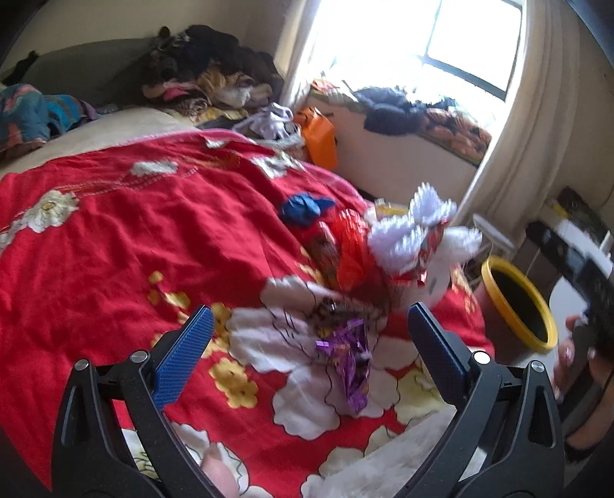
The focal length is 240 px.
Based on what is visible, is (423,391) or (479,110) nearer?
(423,391)

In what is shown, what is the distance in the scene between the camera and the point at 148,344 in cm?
14.7

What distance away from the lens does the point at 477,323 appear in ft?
0.977

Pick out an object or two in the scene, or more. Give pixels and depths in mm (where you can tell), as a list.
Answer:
- foam netting (422, 226): 219 mm
- purple foil wrapper (351, 367): 151 mm
- bin (518, 302)

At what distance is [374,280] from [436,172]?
1463mm

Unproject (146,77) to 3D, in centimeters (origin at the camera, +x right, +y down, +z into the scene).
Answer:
(-119.4, -124.3, 111.7)

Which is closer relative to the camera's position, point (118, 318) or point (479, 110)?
point (118, 318)

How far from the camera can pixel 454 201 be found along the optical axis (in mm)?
1333

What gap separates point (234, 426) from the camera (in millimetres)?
122

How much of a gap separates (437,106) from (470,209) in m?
0.750

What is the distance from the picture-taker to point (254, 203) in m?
0.339

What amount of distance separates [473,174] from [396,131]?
585 millimetres

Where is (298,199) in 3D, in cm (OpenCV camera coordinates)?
(-1.2, -6.4, 33.5)

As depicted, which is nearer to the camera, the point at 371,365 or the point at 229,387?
the point at 229,387

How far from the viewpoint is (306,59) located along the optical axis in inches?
55.51

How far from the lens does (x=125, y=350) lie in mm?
134

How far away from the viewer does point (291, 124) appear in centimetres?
144.3

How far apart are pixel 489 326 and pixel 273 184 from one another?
1.543 ft
